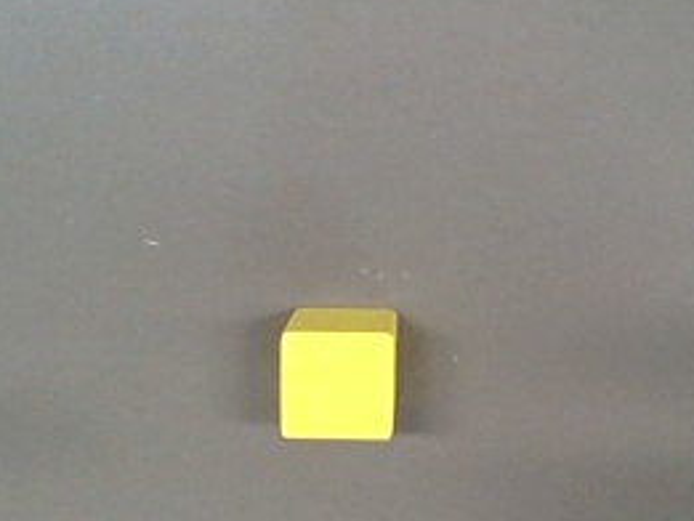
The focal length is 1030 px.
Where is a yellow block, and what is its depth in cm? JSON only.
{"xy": [336, 373], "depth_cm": 44.8}
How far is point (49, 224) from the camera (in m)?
0.488
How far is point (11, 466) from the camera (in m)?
0.511
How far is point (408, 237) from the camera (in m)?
0.487
